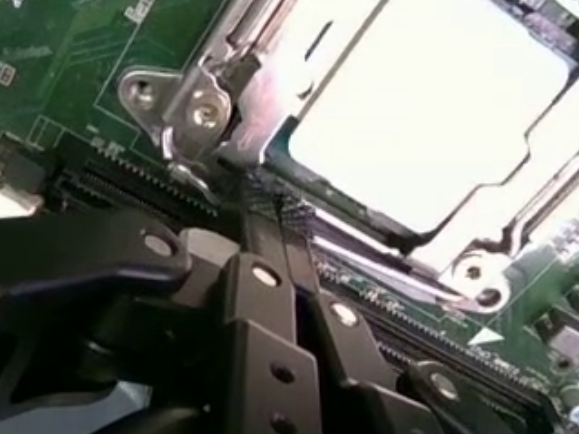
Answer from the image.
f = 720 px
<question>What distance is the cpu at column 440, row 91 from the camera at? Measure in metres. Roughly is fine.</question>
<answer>0.14 metres</answer>
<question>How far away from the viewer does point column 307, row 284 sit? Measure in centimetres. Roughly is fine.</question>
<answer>13 centimetres</answer>
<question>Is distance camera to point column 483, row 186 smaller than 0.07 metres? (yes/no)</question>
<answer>No</answer>
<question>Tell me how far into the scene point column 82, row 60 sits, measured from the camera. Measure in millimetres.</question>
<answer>141 millimetres</answer>
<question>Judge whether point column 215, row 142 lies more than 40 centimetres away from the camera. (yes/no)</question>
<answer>No</answer>
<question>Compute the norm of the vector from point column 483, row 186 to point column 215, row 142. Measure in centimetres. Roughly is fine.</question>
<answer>6 centimetres</answer>
